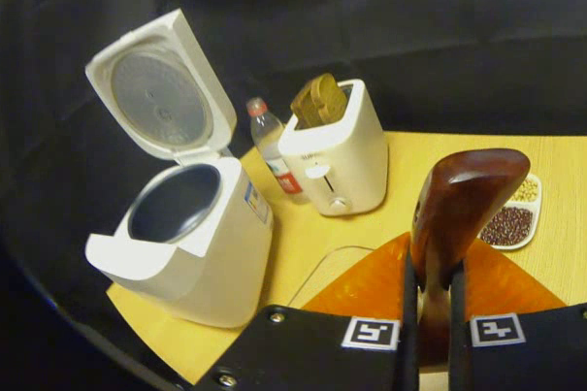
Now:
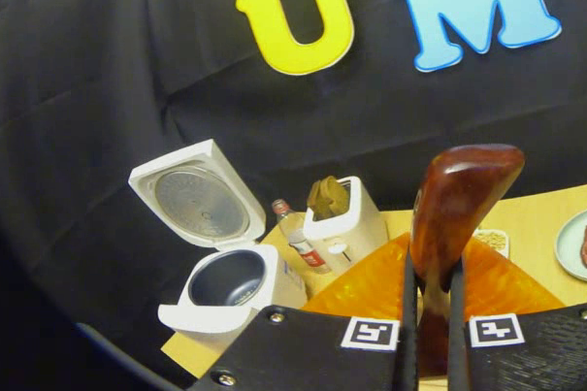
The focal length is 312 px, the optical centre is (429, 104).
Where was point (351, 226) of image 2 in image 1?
[341, 140]
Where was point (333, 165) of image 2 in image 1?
[337, 67]
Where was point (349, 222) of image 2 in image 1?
[340, 135]
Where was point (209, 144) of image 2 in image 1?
[175, 14]
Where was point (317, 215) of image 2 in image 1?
[301, 123]
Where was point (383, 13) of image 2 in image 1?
out of view
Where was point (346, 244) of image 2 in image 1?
[330, 166]
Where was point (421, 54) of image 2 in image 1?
out of view
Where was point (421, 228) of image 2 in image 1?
on the gripper
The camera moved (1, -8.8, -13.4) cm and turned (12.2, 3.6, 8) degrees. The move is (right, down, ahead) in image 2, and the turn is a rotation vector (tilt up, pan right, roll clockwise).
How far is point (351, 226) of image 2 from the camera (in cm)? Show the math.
Match in image 1: (341, 140)
Lens distortion: too large to triangulate
Depth ≈ 49.2 cm
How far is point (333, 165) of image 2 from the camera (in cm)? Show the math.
Match in image 1: (337, 67)
Lens distortion: too large to triangulate
Depth ≈ 79.5 cm
